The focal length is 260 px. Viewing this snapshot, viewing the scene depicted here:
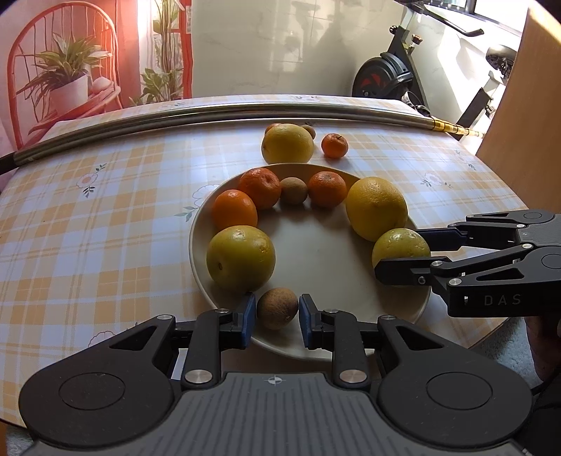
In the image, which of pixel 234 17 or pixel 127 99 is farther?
pixel 234 17

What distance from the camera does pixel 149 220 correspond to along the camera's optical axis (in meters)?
0.231

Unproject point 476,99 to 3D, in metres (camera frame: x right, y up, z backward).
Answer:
(0.732, 0.502, -0.644)

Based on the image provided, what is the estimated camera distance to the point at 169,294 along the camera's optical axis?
0.605 feet

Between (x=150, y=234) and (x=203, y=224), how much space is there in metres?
0.060

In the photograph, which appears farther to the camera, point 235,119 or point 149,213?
point 235,119

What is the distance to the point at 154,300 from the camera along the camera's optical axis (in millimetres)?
179

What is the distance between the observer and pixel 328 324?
0.103 m

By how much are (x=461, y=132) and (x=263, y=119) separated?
0.502 metres

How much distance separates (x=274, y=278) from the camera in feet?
0.654

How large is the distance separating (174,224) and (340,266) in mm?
152

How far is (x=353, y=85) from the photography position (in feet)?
4.405

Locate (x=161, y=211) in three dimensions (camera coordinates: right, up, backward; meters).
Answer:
(-0.113, 0.026, -0.241)

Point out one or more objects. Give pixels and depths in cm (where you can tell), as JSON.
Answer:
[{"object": "cream plate", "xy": [316, 253], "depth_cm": 22.0}, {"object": "metal pole", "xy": [210, 118], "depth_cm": 36.6}, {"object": "wooden panel", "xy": [526, 105]}, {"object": "small brown fruit", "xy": [277, 309], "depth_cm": 14.0}, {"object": "big yellow citrus", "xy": [288, 144], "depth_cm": 26.7}, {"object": "mandarin", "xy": [335, 146], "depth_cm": 31.8}]

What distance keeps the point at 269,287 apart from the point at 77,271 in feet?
0.565

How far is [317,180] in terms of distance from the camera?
0.791 ft

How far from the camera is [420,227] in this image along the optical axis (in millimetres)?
262

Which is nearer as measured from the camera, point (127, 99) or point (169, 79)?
point (127, 99)
